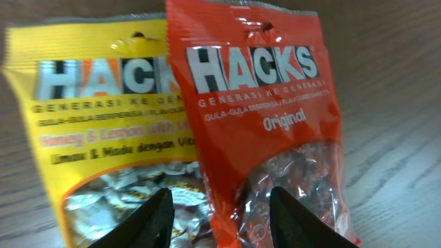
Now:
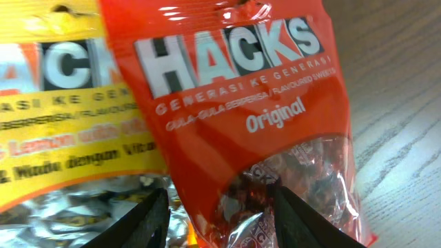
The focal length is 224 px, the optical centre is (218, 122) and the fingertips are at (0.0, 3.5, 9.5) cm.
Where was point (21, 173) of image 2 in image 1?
[106, 153]
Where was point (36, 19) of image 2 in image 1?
[120, 41]
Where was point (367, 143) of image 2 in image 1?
[368, 154]
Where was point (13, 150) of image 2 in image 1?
[102, 135]
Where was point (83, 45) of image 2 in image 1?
[150, 62]
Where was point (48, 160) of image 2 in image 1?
[125, 145]
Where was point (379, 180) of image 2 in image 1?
[378, 187]
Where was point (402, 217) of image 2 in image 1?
[398, 223]
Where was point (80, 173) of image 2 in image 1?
[145, 157]
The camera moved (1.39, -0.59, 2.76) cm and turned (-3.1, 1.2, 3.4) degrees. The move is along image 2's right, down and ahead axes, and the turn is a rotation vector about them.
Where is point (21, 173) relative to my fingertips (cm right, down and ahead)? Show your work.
Match in image 1: (106, 153)
Lens distortion: small
Without the rotation = (106, 153) rotated by (3.1, -1.2, -3.4) degrees = (103, 148)
Parallax in x = 103 - 21 = 82 px
Pixels from centre = 103 - 218 = -115 px
Depth = (focal length * move right - pixels from centre * move ahead) / parallax = (224 * 1.39 - (-115) * 2.76) / 82 = (311.36 - (-317.4)) / 82 = 628.76 / 82 = 7.7 cm
Right of the camera = (x - centre x) * depth / focal length = (21 - 218) * 7.7 / 224 = -6.8 cm
Down from the camera = (y - centre y) * depth / focal length = (173 - 122) * 7.7 / 224 = 1.8 cm
From the fingertips = (right, down, depth) - fingertips = (-6.8, 1.8, 7.7) - (0.0, 3.5, 9.5) = (-6.8, -1.7, -1.8) cm
Between the fingers? no
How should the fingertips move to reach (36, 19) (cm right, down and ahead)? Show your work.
Match in image 1: (120, 41)
Lens distortion: small
Without the rotation = (120, 41) rotated by (3.1, -1.2, -3.4) degrees = (107, 32)
Parallax in x = 107 - 36 = 71 px
Pixels from centre = 107 - 218 = -111 px
Depth = (focal length * move right - pixels from centre * move ahead) / parallax = (224 * 1.39 - (-111) * 2.76) / 71 = (311.36 - (-306.36)) / 71 = 617.72 / 71 = 8.7 cm
Right of the camera = (x - centre x) * depth / focal length = (36 - 218) * 8.7 / 224 = -7.1 cm
Down from the camera = (y - centre y) * depth / focal length = (19 - 122) * 8.7 / 224 = -4.0 cm
From the fingertips = (right, down, depth) - fingertips = (-7.1, -4.0, 8.7) - (0.0, 3.5, 9.5) = (-7.1, -7.5, -0.8) cm
Between the fingers? no
